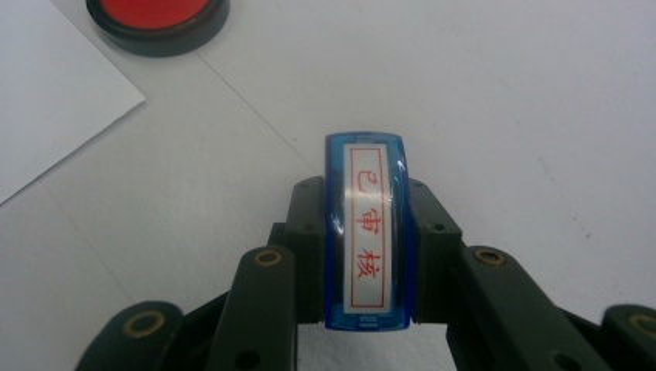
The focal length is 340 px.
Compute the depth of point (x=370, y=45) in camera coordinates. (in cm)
It's about 18.2 centimetres away.
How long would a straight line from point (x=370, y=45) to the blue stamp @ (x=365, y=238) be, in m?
About 0.133 metres, straight-line.
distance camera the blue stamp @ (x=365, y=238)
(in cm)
The camera is 8.3 centimetres from the blue stamp @ (x=365, y=238).
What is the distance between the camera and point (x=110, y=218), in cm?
Close to 14.2 centimetres.
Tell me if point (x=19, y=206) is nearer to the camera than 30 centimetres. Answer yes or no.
Yes.
